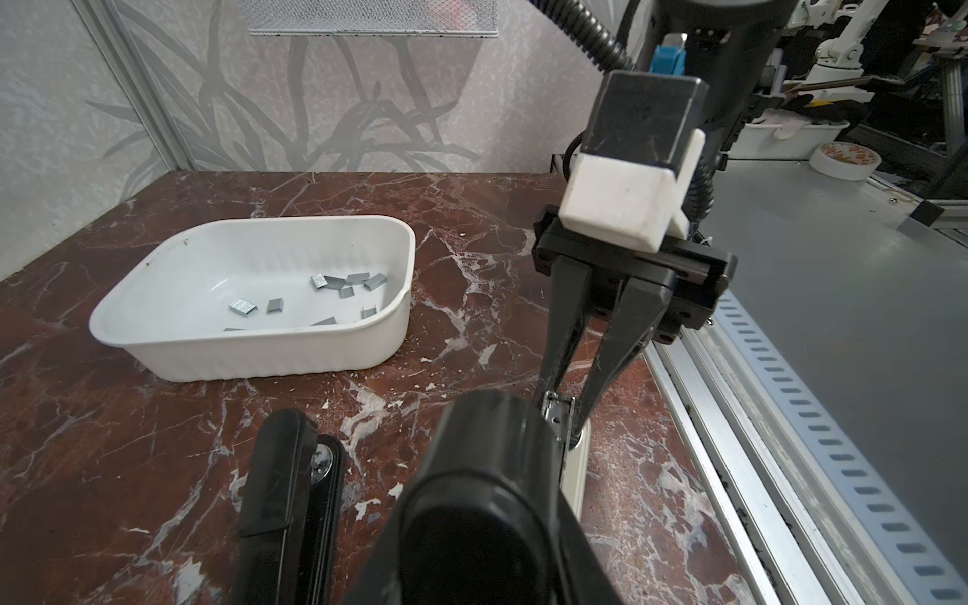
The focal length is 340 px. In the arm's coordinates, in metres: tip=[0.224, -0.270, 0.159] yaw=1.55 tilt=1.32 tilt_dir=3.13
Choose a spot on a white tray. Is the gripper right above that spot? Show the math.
White tray: pixel (163, 316)
Where the gripper would land: (479, 497)
Error right in the picture ≈ -0.297 m
Error up in the picture ≈ 0.194 m
Picture right, in the arm's axes = (cos(yaw), sin(yaw)) = (cos(1.55), sin(1.55)) = (0.021, 1.000)
Picture up, in the arm's axes = (-sin(yaw), cos(yaw)) = (-1.000, 0.021)
Move = error right × picture right + error up × picture up = -0.297 × (0.021, 1.000) + 0.194 × (-1.000, 0.021) = (-0.200, -0.293) m
Goal = tip + move = (0.224, -0.270) + (-0.200, -0.293) = (0.024, -0.563) m
Length of the move = √((-0.200)² + (-0.293)²) = 0.355 m
Lined up (within 0.02 m)? 0.355 ≥ 0.02, so no
